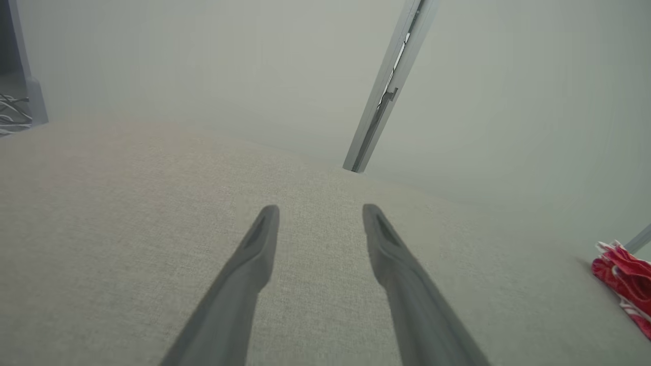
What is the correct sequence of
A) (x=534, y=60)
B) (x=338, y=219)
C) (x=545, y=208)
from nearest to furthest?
(x=338, y=219) < (x=534, y=60) < (x=545, y=208)

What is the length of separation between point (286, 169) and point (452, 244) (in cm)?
26.1

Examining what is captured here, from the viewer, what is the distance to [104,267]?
17.7 cm

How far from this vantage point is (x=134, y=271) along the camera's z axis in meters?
0.181

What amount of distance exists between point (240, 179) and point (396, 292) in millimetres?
279

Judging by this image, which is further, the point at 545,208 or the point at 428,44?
the point at 545,208

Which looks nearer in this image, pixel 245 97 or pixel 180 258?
pixel 180 258

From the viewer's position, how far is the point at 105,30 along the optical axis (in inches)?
23.84

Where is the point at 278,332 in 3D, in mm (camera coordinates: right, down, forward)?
(-33, 99, 178)

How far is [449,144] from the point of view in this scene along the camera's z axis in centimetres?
70.9

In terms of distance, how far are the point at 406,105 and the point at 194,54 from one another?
1.859 feet

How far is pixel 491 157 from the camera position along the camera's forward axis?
2.353 feet

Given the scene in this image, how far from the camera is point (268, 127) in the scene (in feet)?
2.341

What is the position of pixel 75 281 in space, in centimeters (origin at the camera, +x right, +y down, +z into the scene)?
(-17.2, 5.9, 16.4)

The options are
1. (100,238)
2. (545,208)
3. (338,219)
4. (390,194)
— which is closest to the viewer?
(100,238)

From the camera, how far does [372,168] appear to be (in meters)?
0.771

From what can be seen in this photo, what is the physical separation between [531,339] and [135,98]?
97.2 centimetres

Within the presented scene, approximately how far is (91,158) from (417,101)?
2.211ft

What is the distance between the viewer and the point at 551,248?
0.454m

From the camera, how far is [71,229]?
193 millimetres

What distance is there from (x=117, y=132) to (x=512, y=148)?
2.948 feet

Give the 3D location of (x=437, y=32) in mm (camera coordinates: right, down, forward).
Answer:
(266, -385, 578)

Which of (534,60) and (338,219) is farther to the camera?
(534,60)
